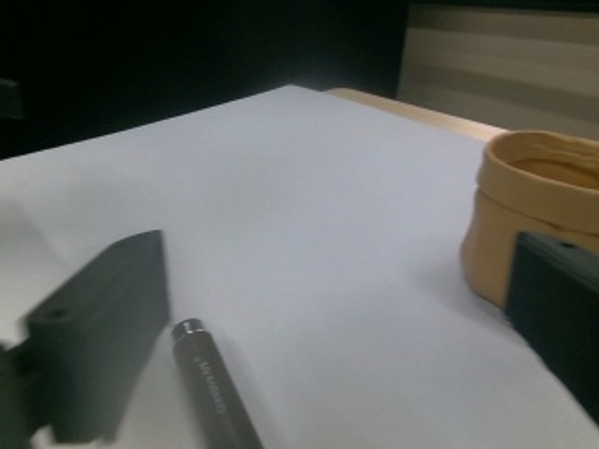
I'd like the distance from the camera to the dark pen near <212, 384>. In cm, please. Relative to the camera, the dark pen near <212, 384> sits at a depth of 16.4 cm.
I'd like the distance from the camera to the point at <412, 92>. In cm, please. Relative to the camera, the point at <412, 92> sits at a depth of 165.0 cm.
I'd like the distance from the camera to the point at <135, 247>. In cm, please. Relative to the camera, the point at <135, 247> sits at a depth of 8.4 cm.
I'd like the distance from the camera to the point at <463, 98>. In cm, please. Relative to the camera, the point at <463, 98> sits at a depth of 150.9 cm.
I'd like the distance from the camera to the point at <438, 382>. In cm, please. Relative to the camera, the point at <438, 382> sits at a depth of 17.8 cm.
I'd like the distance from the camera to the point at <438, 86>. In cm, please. Relative to the camera, the point at <438, 86> sits at a depth of 156.0 cm.
